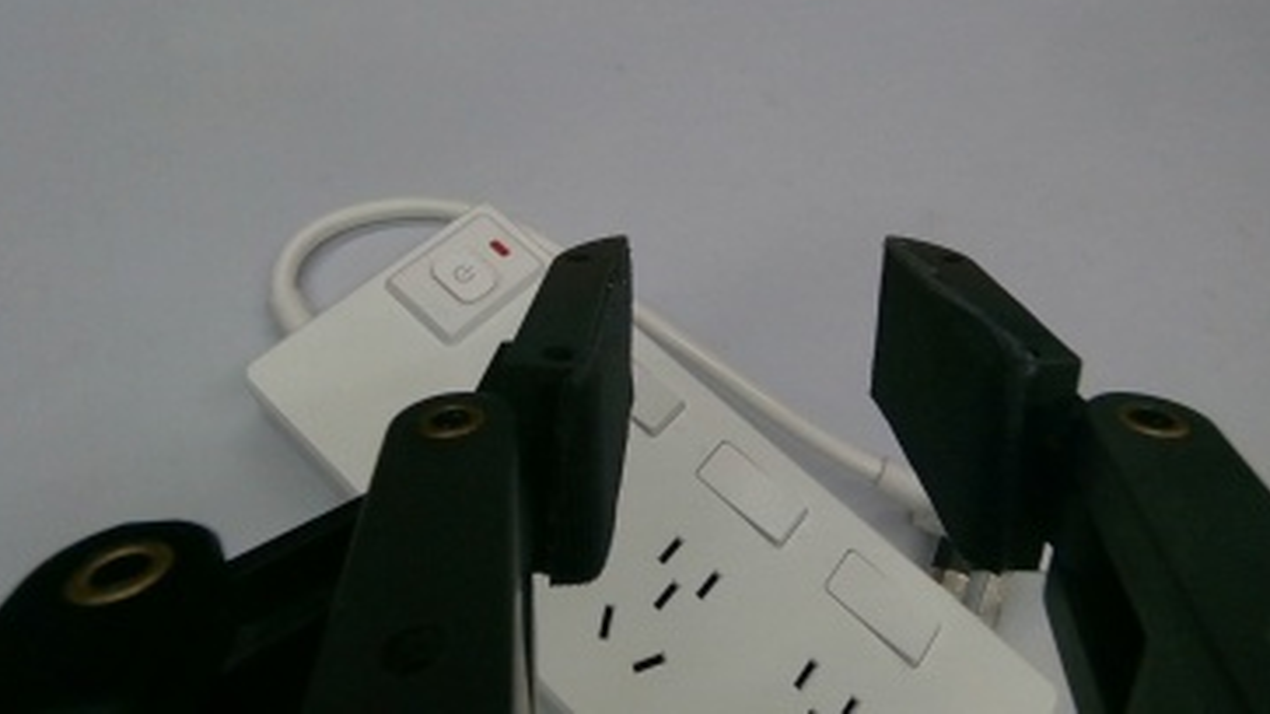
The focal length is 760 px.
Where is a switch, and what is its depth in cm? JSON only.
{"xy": [736, 477], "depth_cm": 20.8}
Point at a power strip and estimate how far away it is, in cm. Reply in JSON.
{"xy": [757, 610], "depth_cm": 19.1}
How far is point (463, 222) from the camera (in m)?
0.236
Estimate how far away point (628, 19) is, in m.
0.337
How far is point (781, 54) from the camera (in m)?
0.344
